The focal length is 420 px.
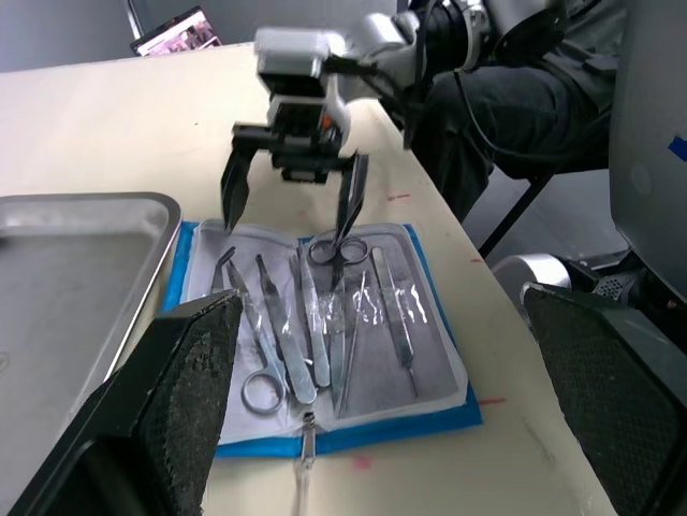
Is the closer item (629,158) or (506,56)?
(629,158)

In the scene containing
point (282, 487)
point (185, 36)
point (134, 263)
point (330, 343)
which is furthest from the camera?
point (185, 36)

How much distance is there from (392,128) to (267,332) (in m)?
0.294

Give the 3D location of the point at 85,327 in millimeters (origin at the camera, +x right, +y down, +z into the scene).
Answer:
(-182, 48, 291)

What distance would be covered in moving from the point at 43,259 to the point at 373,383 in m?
0.298

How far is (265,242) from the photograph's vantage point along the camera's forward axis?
12.98 inches

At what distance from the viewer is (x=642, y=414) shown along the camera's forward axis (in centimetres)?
6.3

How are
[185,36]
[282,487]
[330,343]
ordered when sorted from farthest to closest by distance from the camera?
[185,36]
[330,343]
[282,487]

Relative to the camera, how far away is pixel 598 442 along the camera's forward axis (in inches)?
2.92

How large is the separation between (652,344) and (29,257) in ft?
1.402

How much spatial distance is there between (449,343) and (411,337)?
0.023 m

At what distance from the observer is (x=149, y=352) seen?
6.6 centimetres

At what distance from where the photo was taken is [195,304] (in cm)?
8.5

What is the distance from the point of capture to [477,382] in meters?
0.240

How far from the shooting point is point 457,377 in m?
0.240

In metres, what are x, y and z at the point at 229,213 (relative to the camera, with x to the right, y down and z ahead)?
(-0.084, -0.032, 0.302)

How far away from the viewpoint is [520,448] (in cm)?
21.2

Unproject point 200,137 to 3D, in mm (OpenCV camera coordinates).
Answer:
(-166, -137, 476)

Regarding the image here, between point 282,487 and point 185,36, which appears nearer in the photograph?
point 282,487

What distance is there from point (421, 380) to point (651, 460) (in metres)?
0.184

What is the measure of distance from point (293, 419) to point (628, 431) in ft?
0.620

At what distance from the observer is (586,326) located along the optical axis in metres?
0.077

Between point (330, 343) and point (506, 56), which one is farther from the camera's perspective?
point (506, 56)
